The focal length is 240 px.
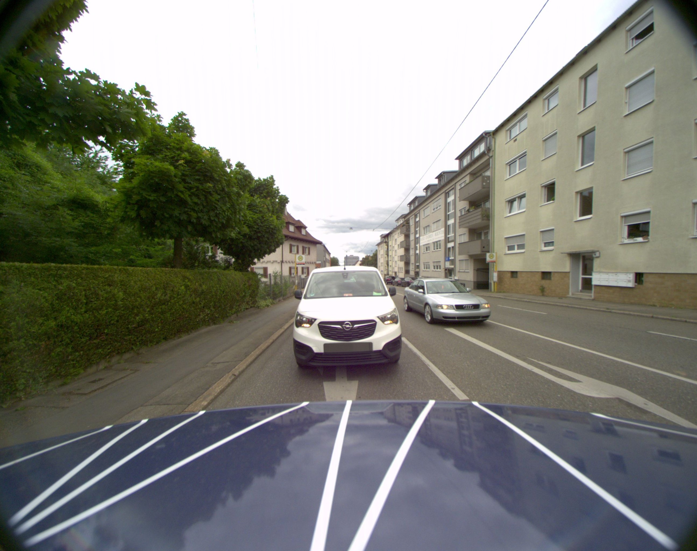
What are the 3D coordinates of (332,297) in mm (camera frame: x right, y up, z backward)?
(-418, -467, -5796)

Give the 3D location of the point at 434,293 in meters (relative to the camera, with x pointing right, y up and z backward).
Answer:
(3.34, -0.60, -9.70)

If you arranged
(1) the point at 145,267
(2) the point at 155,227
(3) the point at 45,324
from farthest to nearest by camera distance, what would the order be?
(1) the point at 145,267
(2) the point at 155,227
(3) the point at 45,324

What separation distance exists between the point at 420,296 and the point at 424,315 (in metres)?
0.86

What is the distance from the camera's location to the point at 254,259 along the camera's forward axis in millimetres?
9865

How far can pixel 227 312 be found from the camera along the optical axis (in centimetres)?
789

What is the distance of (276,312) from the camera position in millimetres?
11090

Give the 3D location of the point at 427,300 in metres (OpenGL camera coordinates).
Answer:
(2.56, -0.73, -8.03)

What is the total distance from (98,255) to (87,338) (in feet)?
21.8

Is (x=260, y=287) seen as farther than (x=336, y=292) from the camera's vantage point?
Yes

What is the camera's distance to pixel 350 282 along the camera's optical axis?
5087 mm

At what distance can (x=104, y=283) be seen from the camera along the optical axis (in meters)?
3.90

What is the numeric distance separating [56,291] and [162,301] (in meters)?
1.73

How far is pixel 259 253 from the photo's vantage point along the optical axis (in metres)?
10.1

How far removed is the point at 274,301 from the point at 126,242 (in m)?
6.87

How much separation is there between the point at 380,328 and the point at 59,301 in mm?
4363

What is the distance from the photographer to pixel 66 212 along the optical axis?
7761 mm

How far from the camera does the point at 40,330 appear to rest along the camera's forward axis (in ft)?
9.81

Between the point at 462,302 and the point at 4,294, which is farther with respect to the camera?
the point at 462,302

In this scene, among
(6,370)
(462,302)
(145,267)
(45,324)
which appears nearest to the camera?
(6,370)

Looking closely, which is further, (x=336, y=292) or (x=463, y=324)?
(x=463, y=324)

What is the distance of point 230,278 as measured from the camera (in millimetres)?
8255

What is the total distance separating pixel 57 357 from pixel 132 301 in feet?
4.13
